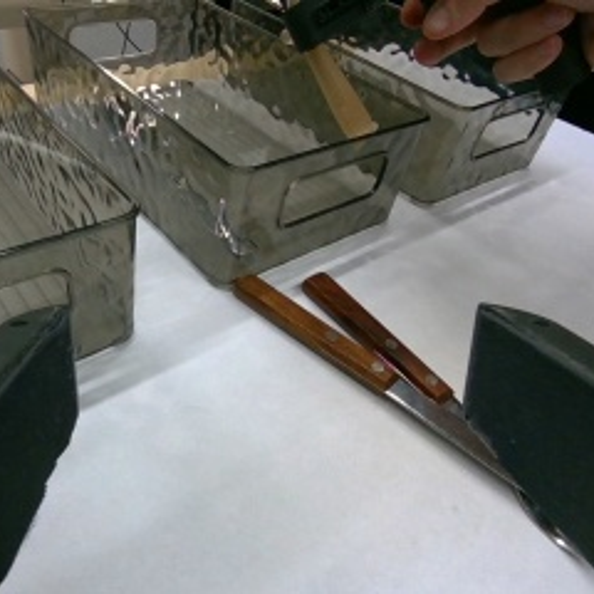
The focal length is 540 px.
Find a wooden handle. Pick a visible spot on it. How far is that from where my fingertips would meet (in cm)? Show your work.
Where the fingertips would meet: at (275, 333), depth ≈ 11.4 cm
Wooden handle: at (322, 290), depth ≈ 29.6 cm
Ahead = object depth - fingertip depth = 29.6 - 11.4 = 18.2 cm
Right of the fingertips ≈ 4.2 cm
Down from the fingertips ≈ -1.1 cm
Straight-line distance = sqrt(ahead^2 + right^2 + down^2) = sqrt(18.2^2 + 4.2^2 + (-1.1)^2) = 18.7 cm
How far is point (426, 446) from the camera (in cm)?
24.0
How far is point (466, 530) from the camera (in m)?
0.214
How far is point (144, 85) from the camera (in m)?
0.483
